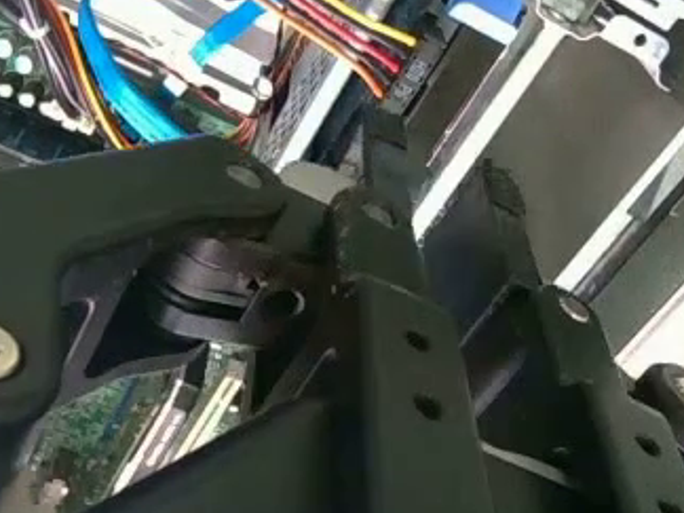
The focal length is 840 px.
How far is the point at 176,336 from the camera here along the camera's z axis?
0.355 feet

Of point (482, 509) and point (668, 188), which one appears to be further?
point (668, 188)

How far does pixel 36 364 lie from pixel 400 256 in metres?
0.054

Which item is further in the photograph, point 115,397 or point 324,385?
point 115,397

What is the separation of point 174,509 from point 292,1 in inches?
5.81

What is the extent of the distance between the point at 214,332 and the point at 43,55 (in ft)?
0.691

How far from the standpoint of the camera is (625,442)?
0.091 metres

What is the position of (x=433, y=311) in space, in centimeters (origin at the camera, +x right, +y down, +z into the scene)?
(1.1, 0.6, 9.7)

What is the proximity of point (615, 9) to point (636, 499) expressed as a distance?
141 millimetres

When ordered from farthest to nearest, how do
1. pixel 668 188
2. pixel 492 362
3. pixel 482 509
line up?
pixel 668 188, pixel 492 362, pixel 482 509

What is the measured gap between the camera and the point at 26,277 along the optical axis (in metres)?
0.077

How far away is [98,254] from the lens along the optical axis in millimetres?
86

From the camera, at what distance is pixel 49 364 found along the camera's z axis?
70 mm

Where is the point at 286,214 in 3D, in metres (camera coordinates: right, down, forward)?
(-0.007, -0.006, 0.114)

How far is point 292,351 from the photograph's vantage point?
0.363 ft

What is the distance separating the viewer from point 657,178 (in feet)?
0.681

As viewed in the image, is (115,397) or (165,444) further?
(115,397)

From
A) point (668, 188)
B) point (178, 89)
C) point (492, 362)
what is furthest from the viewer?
point (178, 89)

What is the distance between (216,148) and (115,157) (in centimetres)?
1.7

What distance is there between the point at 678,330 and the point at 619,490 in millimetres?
404

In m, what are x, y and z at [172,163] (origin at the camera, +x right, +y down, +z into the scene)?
(-0.021, -0.012, 0.105)

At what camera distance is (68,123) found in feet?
1.108

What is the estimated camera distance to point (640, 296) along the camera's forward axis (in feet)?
0.716
